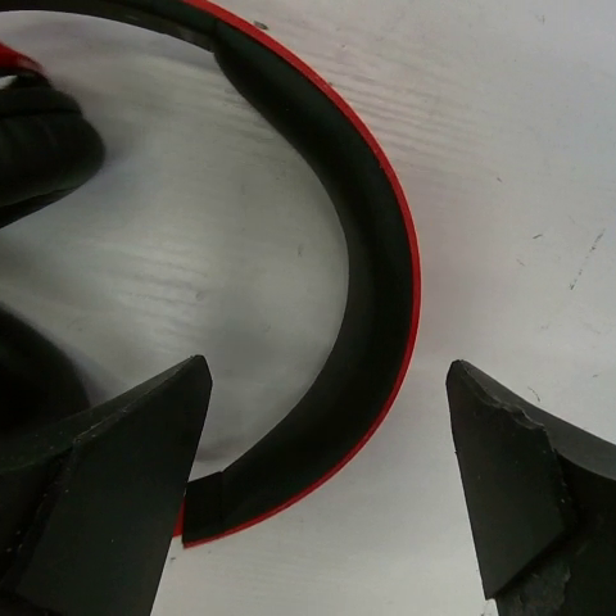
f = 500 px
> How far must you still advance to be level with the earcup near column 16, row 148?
1.9 centimetres
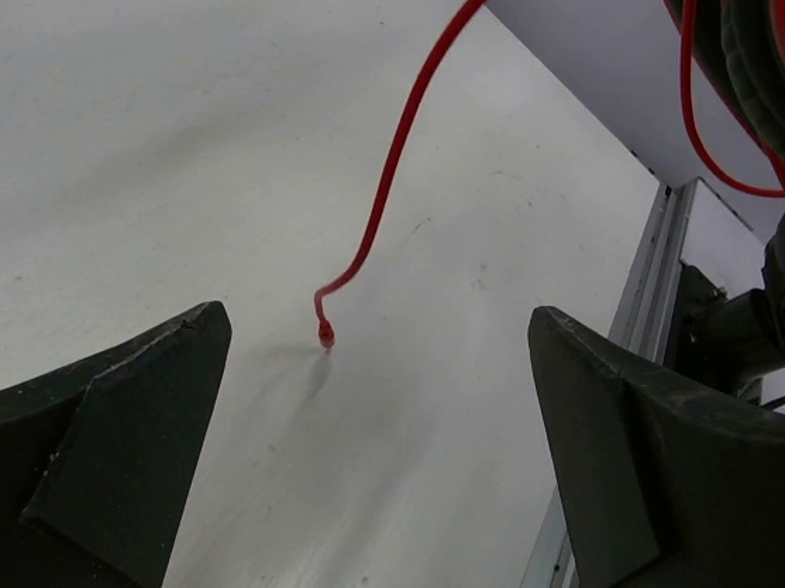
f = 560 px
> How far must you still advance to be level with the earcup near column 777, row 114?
0.6 centimetres
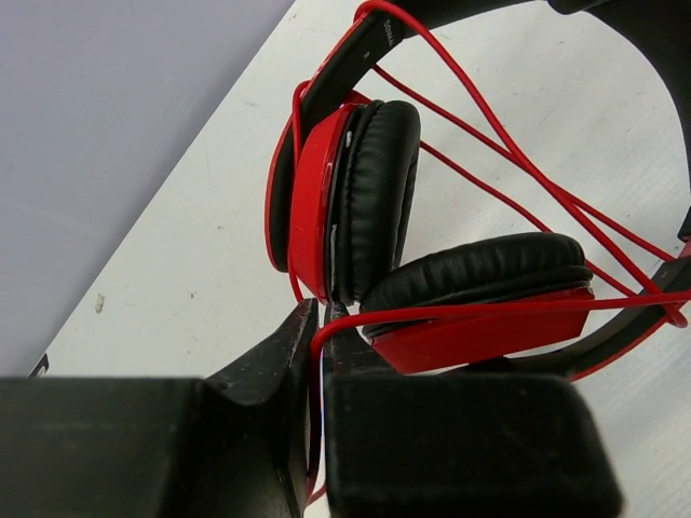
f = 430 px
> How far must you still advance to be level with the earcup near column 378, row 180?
4.1 centimetres
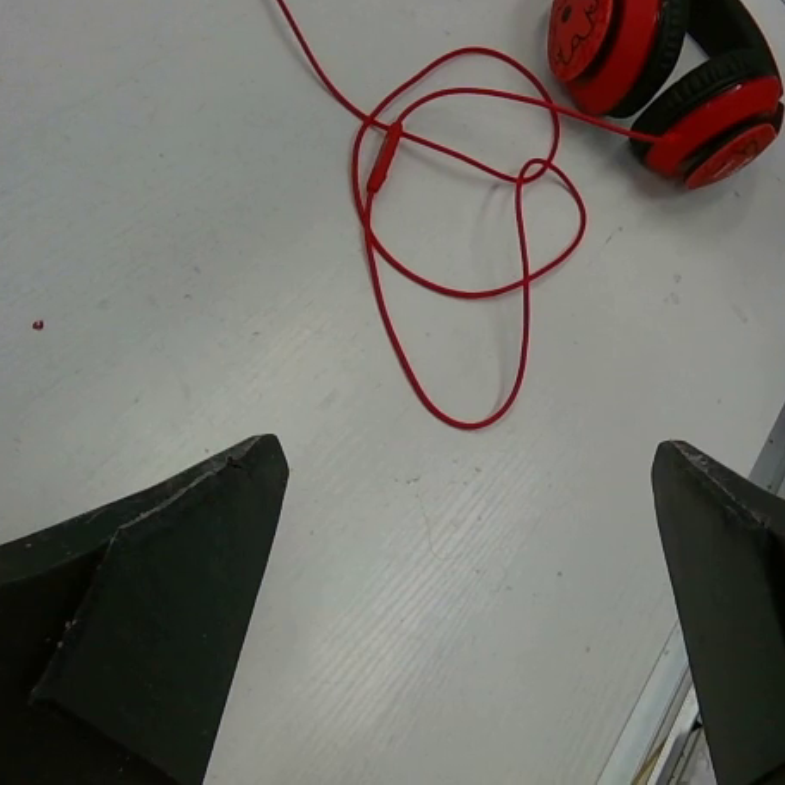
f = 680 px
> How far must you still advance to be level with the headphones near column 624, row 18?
30.5 centimetres
